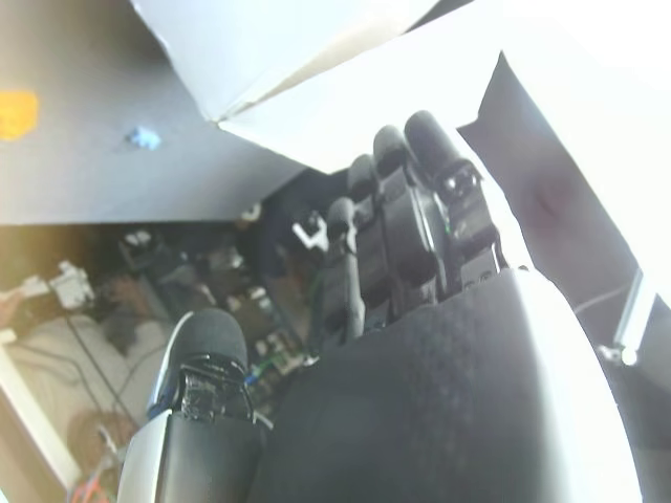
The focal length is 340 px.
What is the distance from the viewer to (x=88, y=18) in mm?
244

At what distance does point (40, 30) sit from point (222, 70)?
19.2cm

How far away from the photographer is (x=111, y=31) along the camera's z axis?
26.4cm

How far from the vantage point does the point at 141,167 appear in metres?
0.452

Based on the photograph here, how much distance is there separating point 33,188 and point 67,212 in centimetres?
8.1

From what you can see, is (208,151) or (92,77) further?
(208,151)

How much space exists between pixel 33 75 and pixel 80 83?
0.115 feet

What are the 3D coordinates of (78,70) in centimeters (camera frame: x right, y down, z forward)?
(-23.1, -16.2, 27.7)

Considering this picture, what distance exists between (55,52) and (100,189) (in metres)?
0.224

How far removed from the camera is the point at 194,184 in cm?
58.2

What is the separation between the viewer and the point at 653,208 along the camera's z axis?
0.407m

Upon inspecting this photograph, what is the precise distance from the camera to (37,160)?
0.338 m

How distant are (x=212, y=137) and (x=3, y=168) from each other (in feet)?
0.750

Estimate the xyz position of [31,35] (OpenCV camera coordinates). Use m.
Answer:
(-0.229, -0.163, 0.232)

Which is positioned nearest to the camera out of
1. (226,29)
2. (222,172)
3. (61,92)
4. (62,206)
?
(226,29)

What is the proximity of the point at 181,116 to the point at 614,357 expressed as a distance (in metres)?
0.618

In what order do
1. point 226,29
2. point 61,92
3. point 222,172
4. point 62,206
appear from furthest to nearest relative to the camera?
point 222,172, point 62,206, point 61,92, point 226,29

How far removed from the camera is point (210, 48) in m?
0.159

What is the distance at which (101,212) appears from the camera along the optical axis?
19.34 inches

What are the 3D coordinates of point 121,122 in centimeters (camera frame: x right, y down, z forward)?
(-24.9, -15.3, 35.8)

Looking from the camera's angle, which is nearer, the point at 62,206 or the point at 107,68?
the point at 107,68

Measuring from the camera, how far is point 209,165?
54.6cm

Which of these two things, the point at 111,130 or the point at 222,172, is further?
the point at 222,172
